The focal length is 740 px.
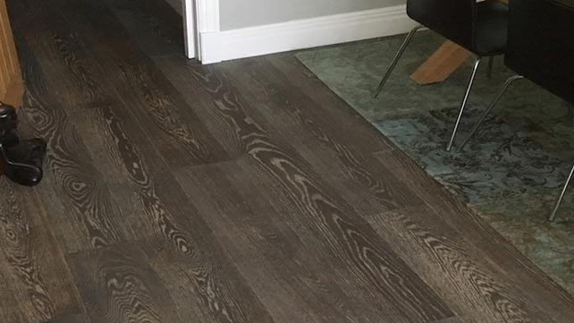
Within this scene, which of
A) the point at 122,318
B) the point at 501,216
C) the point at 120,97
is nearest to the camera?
the point at 122,318

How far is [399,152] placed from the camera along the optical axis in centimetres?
284

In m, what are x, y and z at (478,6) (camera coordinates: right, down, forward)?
(0.77, -0.63, 3.06)

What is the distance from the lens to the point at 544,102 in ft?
10.4

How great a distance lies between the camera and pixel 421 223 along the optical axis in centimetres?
248

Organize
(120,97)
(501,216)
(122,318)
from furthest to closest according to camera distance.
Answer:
(120,97), (501,216), (122,318)

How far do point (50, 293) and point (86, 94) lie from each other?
125 centimetres

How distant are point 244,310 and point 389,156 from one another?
3.17ft

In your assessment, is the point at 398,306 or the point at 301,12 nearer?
the point at 398,306

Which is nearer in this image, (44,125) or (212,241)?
(212,241)

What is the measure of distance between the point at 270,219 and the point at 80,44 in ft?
5.53

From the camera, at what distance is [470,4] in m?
2.62

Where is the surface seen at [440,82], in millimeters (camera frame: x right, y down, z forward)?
(669, -347, 3309)

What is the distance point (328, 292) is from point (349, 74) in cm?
141

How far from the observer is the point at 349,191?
262 centimetres

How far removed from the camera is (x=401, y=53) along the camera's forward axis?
327 cm

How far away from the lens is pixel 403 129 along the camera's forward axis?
2.98 metres

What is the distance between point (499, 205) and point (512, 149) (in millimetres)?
386

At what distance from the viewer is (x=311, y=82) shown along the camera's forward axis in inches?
130

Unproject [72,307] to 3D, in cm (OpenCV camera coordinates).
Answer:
(-62, 42, 210)

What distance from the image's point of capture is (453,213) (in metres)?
2.53

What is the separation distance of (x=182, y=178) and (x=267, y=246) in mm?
484
